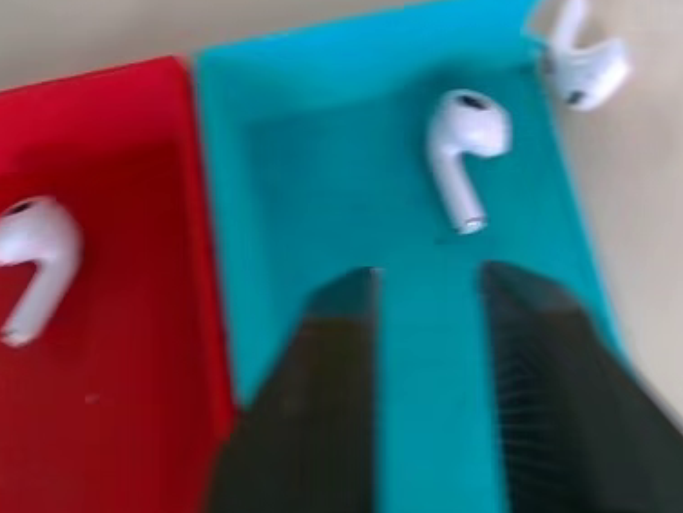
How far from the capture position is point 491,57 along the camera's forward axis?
17.0cm

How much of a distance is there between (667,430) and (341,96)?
12.5 cm

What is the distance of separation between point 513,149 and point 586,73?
2.6cm

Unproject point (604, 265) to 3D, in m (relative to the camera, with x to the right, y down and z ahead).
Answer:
(0.062, 0.002, 0.165)

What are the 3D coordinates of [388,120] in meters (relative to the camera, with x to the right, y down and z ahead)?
(0.012, -0.034, 0.176)

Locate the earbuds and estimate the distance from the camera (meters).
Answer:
(28, 256), 0.164 meters

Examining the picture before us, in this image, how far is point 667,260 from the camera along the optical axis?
16.5cm

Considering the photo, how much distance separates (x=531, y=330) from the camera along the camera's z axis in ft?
0.247

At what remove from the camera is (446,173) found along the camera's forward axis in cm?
16.3

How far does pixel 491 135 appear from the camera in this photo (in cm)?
15.8

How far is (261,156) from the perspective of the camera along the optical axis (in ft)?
0.575

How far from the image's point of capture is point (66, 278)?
0.562ft

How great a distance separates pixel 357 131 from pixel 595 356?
0.115 meters

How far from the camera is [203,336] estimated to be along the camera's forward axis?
16.7 centimetres

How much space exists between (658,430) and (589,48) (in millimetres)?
139
